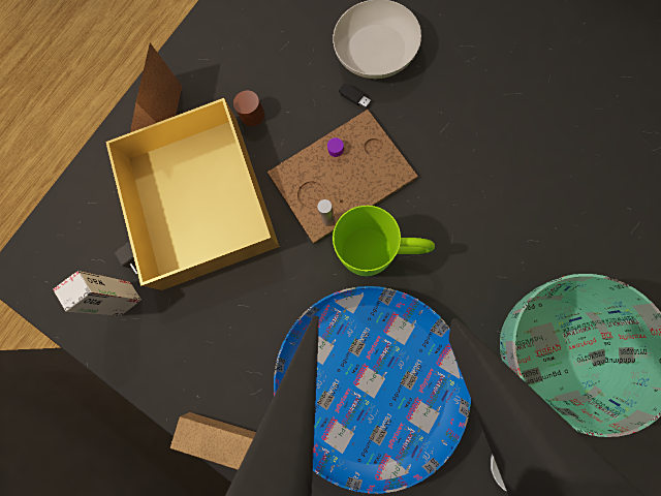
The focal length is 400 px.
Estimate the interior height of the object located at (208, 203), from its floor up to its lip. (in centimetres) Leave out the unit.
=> 4.7
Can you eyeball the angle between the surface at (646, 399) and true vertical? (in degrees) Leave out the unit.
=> 6
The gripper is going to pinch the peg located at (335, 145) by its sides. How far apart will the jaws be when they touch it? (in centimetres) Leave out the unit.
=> 2.1
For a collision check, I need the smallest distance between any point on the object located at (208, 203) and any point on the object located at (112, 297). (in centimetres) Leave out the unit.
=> 2.9
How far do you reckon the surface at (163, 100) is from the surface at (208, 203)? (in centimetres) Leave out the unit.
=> 15.2
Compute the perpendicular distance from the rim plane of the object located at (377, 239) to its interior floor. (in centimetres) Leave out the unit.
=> 7.3
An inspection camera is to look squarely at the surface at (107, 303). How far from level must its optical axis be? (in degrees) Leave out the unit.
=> 0
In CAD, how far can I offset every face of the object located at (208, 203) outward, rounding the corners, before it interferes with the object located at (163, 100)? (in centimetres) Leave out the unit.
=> 0.7
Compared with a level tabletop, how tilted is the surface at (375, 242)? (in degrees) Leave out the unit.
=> 0
